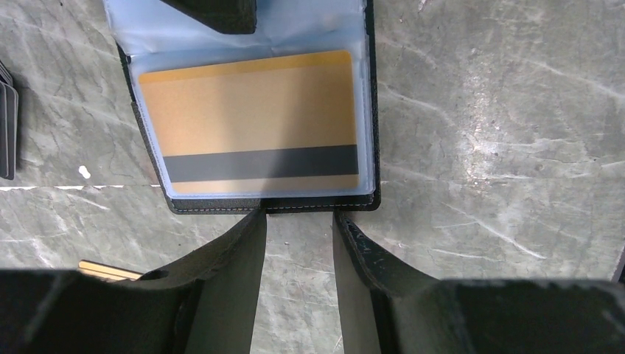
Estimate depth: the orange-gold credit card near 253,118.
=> 12.7 cm.
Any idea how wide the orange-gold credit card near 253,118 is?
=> 5.4 cm.
